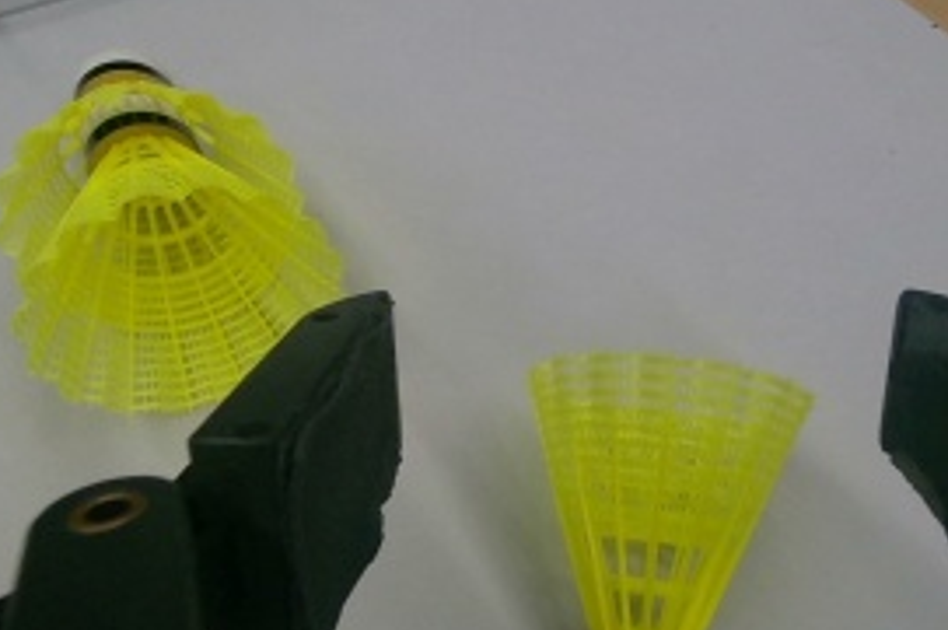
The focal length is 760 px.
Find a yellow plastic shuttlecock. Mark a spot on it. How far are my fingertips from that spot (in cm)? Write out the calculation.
Where the fingertips would meet: at (636, 334), depth ~ 11.2 cm
Yellow plastic shuttlecock: at (176, 260), depth ~ 19.5 cm
Ahead = object depth - fingertip depth = 19.5 - 11.2 = 8.3 cm
Right of the fingertips ~ -11.2 cm
Down from the fingertips ~ -1.4 cm
Distance = sqrt(ahead**2 + right**2 + down**2) = sqrt(8.3**2 + (-11.2)**2 + (-1.4)**2) = 14.0 cm
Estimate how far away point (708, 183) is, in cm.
25.1
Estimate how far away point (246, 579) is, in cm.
6.6
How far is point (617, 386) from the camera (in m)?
0.15
